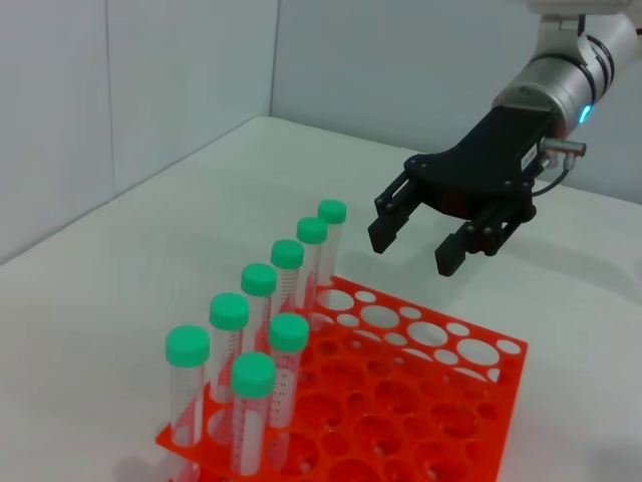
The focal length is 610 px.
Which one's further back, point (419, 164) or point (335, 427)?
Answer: point (419, 164)
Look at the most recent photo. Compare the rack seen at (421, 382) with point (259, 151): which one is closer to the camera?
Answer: the rack seen at (421, 382)
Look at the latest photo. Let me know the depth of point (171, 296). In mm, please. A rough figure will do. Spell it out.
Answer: five hundred ten millimetres
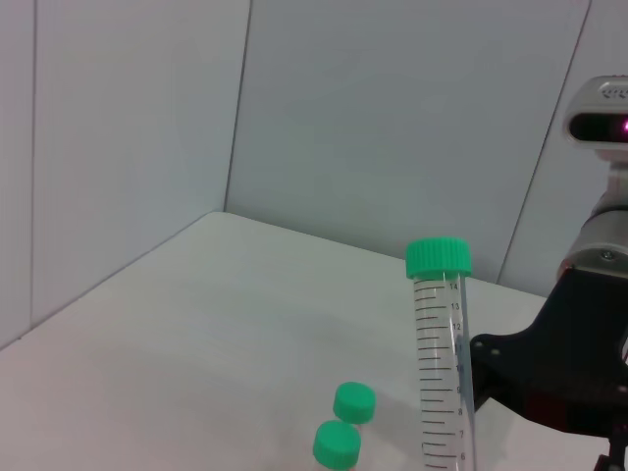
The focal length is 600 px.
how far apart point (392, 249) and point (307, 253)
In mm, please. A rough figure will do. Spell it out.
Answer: one hundred twenty-eight millimetres
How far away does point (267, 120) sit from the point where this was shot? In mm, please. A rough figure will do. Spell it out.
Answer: seven hundred eighty-four millimetres
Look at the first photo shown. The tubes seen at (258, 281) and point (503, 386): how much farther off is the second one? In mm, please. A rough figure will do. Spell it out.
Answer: fifty-four millimetres
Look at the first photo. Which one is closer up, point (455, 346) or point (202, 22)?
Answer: point (455, 346)
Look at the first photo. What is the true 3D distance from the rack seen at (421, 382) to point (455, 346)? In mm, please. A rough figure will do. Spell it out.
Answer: forty-nine millimetres
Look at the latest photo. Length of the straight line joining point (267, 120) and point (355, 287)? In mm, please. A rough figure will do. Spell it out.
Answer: two hundred fifty-six millimetres
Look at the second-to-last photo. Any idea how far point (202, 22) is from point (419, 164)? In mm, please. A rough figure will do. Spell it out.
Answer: four hundred five millimetres
